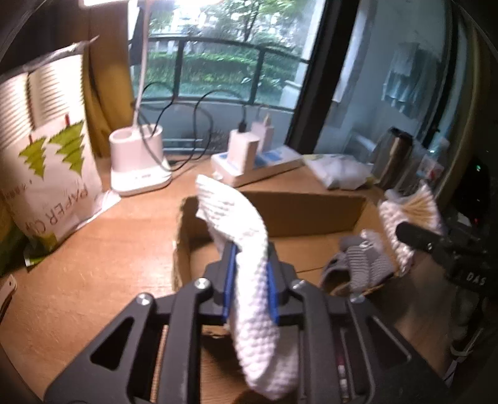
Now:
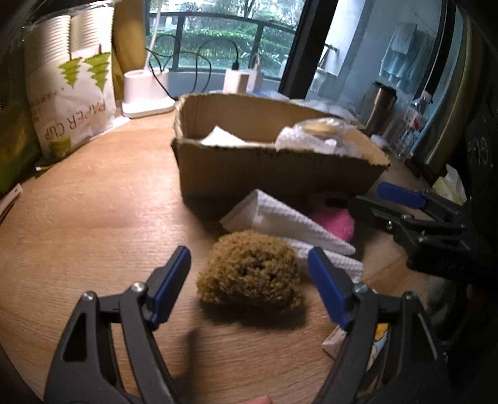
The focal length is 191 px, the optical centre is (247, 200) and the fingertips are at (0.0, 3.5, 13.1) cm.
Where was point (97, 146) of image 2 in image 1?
[86, 239]
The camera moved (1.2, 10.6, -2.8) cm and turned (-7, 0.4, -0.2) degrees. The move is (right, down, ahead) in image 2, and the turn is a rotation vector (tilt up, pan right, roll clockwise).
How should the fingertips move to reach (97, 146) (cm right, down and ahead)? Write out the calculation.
Match in image 1: (86, 239)
Lens distortion: too large to triangulate
Estimated depth ≈ 20.3 cm
Right of the camera ≈ -21.5 cm
Down from the camera ≈ -7.8 cm
Offset = (right, down, depth) − fingertips = (-21.5, -7.8, 20.3) − (0.0, 3.5, 13.1) = (-21.5, -11.3, 7.2) cm
Between the fingers? no
